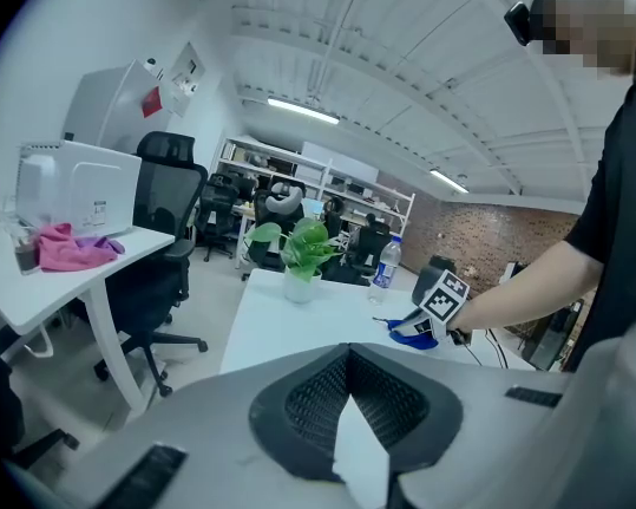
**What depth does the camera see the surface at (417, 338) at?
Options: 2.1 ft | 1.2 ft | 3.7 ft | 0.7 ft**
1.2 ft

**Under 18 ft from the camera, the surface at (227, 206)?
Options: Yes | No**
Yes

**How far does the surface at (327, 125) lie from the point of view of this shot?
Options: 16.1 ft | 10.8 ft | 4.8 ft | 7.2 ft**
10.8 ft

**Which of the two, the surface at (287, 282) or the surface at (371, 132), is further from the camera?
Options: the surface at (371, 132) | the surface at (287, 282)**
the surface at (371, 132)

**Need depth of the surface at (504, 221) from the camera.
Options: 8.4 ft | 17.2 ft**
8.4 ft

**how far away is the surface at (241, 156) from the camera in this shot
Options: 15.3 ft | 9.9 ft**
9.9 ft

